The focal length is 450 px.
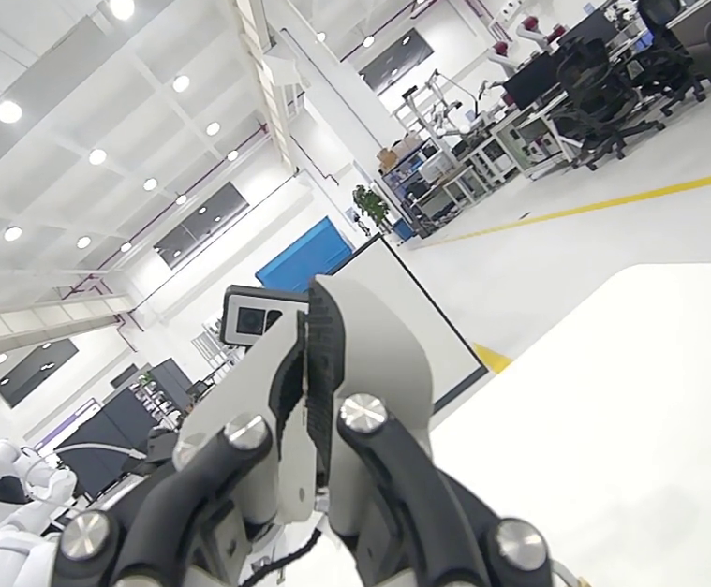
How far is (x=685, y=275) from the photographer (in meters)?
0.525

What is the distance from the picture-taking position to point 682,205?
2.616 m

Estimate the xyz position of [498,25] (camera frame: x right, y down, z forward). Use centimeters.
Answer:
(205.6, -382.6, 675.7)

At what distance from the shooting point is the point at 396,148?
6.105 m

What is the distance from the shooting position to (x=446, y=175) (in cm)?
630.5

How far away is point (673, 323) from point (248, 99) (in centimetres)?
682.3

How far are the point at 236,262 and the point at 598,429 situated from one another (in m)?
6.721

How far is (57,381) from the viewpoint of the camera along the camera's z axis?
19.965ft

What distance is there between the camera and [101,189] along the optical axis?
562.1 centimetres

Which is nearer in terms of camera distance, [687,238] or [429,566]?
[429,566]

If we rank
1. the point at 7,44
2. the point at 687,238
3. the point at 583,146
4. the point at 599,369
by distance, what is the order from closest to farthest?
1. the point at 599,369
2. the point at 687,238
3. the point at 7,44
4. the point at 583,146

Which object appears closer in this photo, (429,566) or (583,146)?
(429,566)

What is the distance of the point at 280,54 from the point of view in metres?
5.249

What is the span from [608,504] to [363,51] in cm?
755.9

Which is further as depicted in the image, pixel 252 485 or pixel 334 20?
pixel 334 20

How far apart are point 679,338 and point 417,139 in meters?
6.212

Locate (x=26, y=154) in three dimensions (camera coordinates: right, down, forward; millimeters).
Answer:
(-3553, -1564, 4411)

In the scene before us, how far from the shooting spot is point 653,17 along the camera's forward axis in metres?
3.760

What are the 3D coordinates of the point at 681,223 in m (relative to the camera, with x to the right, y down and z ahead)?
(1.619, -0.351, 2.443)

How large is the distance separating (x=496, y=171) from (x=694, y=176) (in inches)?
140.04

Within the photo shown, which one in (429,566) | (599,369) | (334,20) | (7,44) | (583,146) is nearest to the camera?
(429,566)

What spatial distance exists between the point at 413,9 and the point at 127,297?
6.241 m

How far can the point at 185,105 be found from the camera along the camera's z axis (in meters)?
5.646
